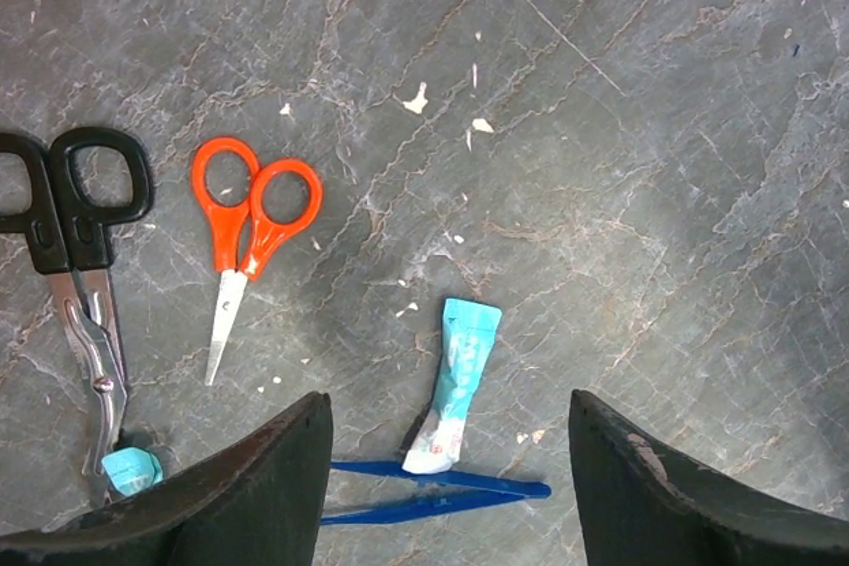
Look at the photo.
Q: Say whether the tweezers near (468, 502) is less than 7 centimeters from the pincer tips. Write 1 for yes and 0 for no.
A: 0
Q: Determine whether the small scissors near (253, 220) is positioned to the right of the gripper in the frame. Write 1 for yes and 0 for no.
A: 0
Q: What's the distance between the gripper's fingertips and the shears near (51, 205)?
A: 16 centimeters
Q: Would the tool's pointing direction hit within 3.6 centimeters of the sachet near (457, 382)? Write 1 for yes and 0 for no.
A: 0
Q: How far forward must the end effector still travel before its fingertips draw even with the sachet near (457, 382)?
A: 5 centimeters
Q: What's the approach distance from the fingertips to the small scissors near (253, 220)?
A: 8 centimeters
